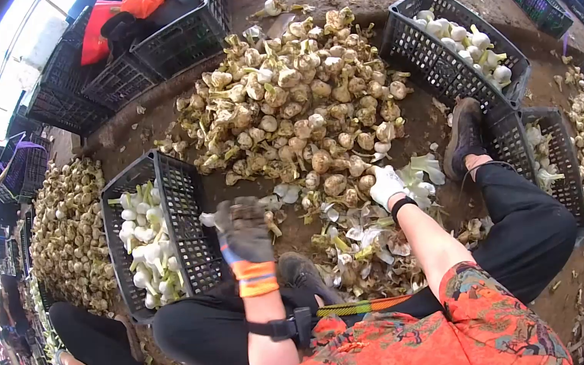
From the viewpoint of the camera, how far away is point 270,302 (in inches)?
13.74

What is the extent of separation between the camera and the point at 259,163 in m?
0.646

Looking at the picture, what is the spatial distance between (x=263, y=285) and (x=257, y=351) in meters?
0.113

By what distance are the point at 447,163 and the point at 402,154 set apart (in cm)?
15.1

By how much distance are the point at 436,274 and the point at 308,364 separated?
9.20 inches

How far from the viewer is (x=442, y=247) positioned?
1.011 ft

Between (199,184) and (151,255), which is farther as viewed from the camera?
(199,184)

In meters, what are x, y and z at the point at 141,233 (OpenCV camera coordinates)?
(-0.432, 0.130, 0.563)

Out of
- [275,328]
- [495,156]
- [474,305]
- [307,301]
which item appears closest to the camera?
[474,305]

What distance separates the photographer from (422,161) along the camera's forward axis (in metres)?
0.624

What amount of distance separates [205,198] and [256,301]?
0.465m

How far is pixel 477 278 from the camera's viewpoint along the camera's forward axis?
0.212 metres

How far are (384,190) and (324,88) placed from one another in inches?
12.22

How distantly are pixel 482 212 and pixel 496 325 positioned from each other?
1.933ft

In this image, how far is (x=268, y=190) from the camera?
2.281 ft

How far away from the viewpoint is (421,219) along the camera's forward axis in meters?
0.379

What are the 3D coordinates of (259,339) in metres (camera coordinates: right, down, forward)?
(-0.056, 0.244, 0.312)

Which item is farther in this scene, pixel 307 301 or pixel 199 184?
pixel 199 184

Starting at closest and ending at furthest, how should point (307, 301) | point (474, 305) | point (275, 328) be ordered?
point (474, 305) → point (275, 328) → point (307, 301)

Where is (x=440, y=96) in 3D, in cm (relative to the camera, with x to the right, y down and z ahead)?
(47.4, -29.8, 62.4)

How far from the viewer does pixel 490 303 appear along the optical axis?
165mm

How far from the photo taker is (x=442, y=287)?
25.7cm
